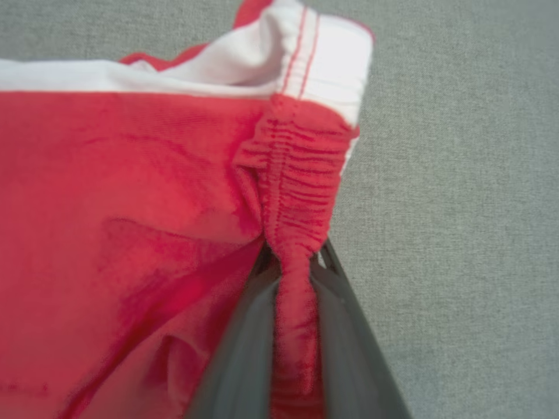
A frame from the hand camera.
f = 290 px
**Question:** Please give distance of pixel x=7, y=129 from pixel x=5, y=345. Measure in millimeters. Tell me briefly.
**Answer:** Just about 89 millimeters.

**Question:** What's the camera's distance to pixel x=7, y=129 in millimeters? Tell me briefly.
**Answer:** Roughly 117 millimeters.

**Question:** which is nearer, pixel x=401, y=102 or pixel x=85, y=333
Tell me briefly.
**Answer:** Going with pixel x=85, y=333.

